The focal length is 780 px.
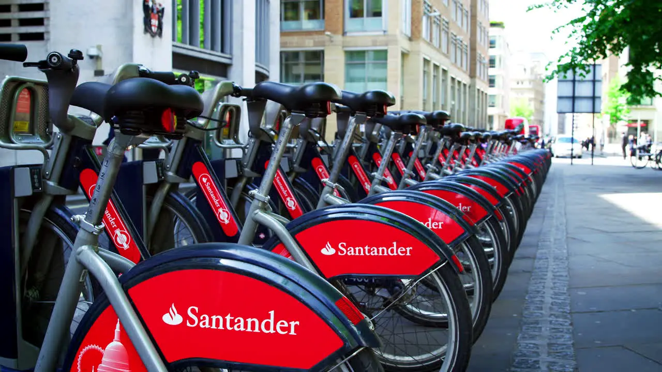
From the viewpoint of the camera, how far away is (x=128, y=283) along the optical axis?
74.6 inches

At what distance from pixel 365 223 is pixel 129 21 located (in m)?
15.8

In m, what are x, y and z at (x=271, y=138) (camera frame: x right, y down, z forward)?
(-0.37, -0.30, 4.93)

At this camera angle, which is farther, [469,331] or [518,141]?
[518,141]

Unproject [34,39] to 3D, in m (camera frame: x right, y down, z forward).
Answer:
(-6.84, -3.40, 18.05)

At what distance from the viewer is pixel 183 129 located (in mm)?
2178

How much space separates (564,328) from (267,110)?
7.49 feet

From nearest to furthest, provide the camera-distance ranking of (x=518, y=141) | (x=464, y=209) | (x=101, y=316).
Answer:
(x=101, y=316) → (x=464, y=209) → (x=518, y=141)

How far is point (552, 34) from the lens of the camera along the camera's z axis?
869 inches

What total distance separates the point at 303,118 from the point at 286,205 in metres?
1.65

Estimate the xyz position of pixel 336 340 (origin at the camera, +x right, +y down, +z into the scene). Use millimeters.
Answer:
(14, 352, 1782)

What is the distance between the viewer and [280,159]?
3.23 m

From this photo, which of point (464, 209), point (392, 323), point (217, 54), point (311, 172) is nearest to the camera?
point (392, 323)

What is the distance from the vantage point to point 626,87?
71.2 ft

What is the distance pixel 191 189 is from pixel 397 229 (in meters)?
1.98

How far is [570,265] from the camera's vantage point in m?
6.93

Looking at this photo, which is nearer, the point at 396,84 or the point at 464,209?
the point at 464,209

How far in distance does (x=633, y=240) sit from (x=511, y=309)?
4146 mm

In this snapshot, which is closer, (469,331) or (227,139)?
(469,331)

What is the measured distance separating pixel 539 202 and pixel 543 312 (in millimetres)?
9529

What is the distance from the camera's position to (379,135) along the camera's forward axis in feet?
26.7

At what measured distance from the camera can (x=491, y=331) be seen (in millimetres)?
4512

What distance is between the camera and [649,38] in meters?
19.8
